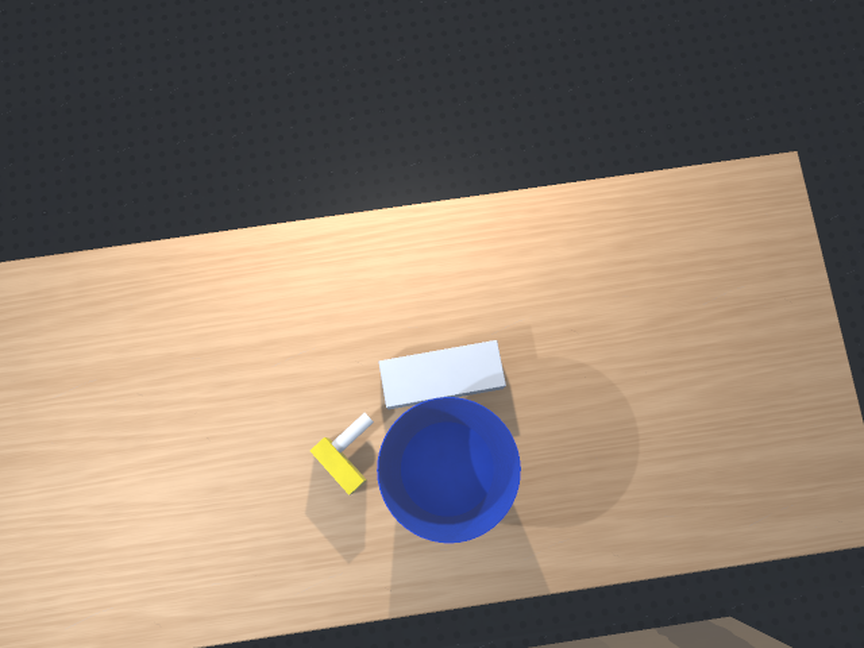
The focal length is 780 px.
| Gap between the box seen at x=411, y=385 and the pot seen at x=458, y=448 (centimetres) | 2 |
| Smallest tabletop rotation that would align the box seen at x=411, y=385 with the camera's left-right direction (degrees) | 10 |
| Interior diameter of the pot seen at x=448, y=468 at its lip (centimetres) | 19 |
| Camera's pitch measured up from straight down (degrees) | 10 |
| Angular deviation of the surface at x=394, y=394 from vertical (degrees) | 90 |
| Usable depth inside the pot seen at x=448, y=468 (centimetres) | 13 |
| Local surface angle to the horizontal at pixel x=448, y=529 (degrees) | 79 |
